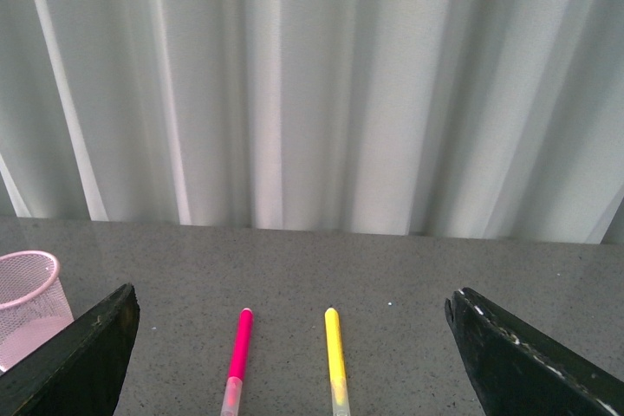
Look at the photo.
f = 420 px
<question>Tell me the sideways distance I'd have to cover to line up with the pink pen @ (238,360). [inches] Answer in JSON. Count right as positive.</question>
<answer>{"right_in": -1.1}</answer>
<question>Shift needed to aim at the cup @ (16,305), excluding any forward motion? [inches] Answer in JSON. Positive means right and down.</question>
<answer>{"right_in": -8.4, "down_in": 6.7}</answer>
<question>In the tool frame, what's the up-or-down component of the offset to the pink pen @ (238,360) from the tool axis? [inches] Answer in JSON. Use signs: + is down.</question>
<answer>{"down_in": 10.3}</answer>
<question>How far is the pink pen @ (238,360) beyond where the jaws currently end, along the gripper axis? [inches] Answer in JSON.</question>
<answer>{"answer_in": 7.9}</answer>
